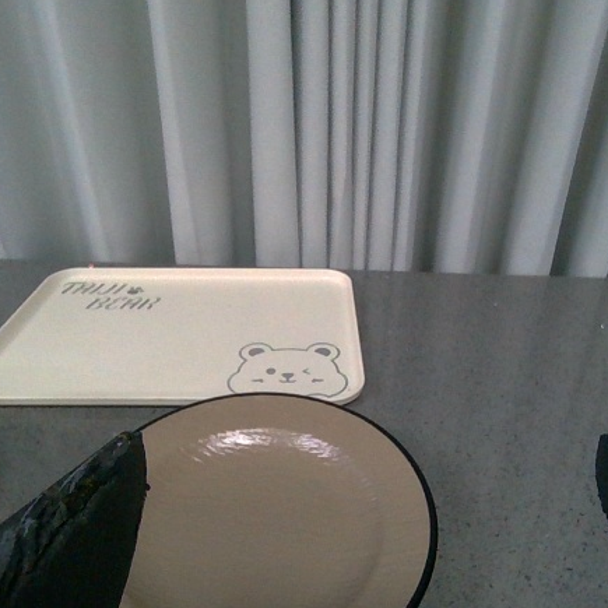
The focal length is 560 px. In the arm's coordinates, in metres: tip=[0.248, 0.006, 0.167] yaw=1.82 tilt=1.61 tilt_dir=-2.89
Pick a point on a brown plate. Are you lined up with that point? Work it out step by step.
Brown plate: at (273, 544)
Going straight down, the gripper lands: below the image
Offset right in the image: about -0.041 m
Offset up in the image: about 0.169 m
Image right, in the arm's axes = (cos(yaw), sin(yaw)) = (cos(1.82), sin(1.82)) = (-0.247, 0.969)
Image up, in the arm's axes = (-sin(yaw), cos(yaw)) = (-0.969, -0.247)
Move = offset right * image right + offset up * image up = -0.041 * (-0.247, 0.969) + 0.169 * (-0.969, -0.247) = (-0.154, -0.081) m
Goal = tip + move = (0.248, 0.006) + (-0.154, -0.081) = (0.094, -0.075) m
Length of the move = sqrt((-0.154)^2 + (-0.081)^2) = 0.174 m
Lined up (within 0.02 m)? 0.174 >= 0.02, so no
